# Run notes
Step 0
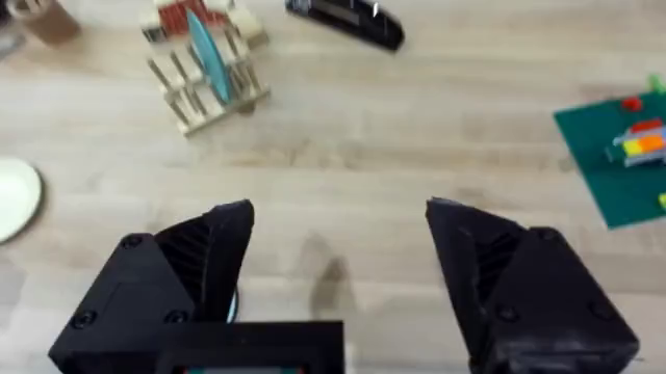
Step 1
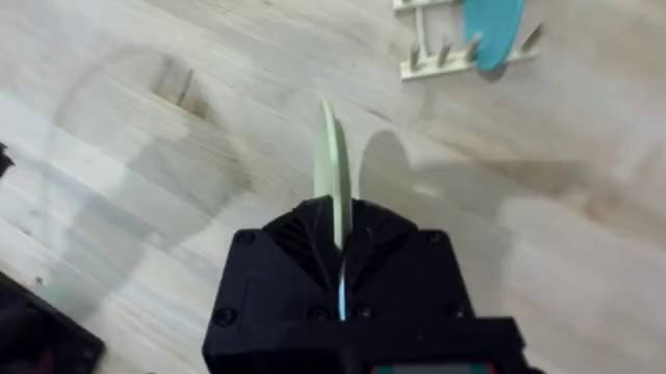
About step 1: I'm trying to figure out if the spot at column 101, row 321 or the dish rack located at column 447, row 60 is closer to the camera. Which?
The dish rack located at column 447, row 60.
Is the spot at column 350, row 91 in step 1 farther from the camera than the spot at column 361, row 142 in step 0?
No.
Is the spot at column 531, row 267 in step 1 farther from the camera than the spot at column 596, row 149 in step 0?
No.
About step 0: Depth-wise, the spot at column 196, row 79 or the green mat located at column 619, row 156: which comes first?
The green mat located at column 619, row 156.
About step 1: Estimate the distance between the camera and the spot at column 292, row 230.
Around 156 millimetres.
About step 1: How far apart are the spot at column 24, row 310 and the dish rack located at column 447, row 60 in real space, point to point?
Around 542 millimetres.
